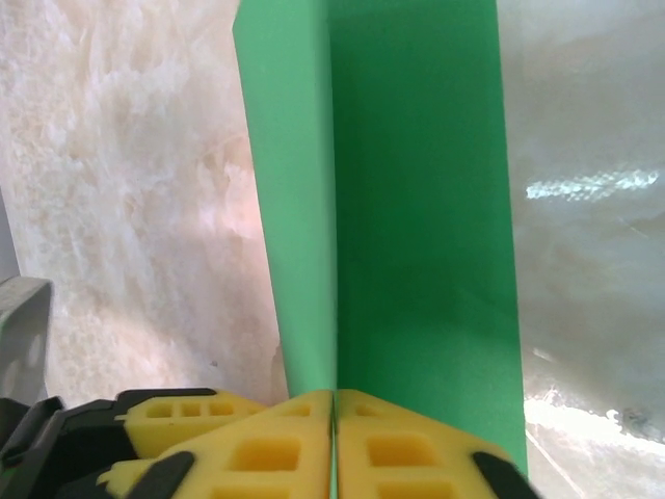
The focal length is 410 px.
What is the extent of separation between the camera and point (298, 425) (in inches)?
2.85

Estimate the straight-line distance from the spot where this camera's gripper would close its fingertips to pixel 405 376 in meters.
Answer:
0.038

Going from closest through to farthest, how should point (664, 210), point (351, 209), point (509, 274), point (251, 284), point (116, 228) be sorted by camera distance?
1. point (664, 210)
2. point (509, 274)
3. point (351, 209)
4. point (251, 284)
5. point (116, 228)

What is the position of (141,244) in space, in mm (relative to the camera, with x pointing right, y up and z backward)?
(-113, 5, -242)

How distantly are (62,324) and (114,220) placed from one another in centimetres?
20.6

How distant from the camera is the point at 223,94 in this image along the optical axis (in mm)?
164

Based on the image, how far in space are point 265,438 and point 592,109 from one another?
9.1cm

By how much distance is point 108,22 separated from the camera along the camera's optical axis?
220 mm

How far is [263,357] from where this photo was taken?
179 millimetres

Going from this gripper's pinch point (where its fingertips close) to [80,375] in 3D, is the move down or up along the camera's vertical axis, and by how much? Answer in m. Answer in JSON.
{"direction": "down", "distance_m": 0.082}

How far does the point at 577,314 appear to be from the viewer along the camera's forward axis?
0.304 feet

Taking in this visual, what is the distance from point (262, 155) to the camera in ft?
0.501

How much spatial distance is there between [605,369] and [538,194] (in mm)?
42

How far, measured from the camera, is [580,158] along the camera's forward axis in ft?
0.285

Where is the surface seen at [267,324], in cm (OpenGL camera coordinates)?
(-2.8, -3.0, -17.3)

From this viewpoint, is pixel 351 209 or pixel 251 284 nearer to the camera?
pixel 351 209

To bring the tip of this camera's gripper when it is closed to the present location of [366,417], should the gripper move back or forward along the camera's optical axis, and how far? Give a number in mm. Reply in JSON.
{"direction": "back", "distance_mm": 18}

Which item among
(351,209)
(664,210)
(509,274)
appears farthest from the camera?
(351,209)

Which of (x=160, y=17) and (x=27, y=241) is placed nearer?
(x=160, y=17)

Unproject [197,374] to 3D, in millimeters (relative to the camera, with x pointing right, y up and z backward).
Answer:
(-74, -66, -224)

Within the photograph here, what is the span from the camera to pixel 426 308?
115 mm

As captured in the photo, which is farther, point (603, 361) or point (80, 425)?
point (80, 425)

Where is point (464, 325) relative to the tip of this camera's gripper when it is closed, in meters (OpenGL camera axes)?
(0.035, 0.016, -0.016)

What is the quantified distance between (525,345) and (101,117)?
26.2 centimetres

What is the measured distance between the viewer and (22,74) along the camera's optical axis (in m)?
0.339

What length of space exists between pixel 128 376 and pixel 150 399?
0.632 ft
